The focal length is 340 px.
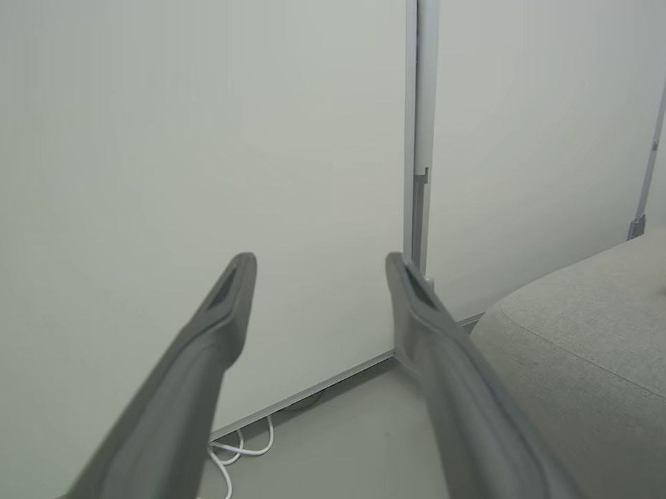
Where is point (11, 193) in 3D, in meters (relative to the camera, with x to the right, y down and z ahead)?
(-0.397, -0.069, 0.400)

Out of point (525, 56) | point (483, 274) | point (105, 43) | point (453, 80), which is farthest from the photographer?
point (483, 274)

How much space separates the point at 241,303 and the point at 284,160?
0.50 meters

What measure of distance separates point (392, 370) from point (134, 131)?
30.08 inches

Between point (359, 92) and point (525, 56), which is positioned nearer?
point (359, 92)

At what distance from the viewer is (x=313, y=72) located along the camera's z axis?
0.54m

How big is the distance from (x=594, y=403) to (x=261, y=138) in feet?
1.81

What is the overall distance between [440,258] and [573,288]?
338 millimetres

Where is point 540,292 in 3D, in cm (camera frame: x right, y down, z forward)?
(31.6, 6.5, 51.4)

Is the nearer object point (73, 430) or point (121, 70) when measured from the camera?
point (121, 70)

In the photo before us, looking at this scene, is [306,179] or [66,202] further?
[306,179]

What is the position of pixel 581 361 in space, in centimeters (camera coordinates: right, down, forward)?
(28.9, 13.0, 39.0)

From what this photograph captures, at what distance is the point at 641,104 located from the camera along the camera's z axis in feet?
3.55

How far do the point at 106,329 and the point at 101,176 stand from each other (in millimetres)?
227

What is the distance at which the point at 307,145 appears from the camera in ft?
1.87

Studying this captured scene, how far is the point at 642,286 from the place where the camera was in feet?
1.53

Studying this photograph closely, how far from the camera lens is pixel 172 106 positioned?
458mm

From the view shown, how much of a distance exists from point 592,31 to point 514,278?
0.70 metres

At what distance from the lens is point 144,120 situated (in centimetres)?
44.7

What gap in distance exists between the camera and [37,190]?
0.41m

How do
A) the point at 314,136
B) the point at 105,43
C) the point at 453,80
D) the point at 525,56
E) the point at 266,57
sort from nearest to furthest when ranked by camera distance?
the point at 105,43 → the point at 266,57 → the point at 314,136 → the point at 453,80 → the point at 525,56

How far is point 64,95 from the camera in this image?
1.304 feet

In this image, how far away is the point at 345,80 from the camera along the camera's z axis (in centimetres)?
57.0
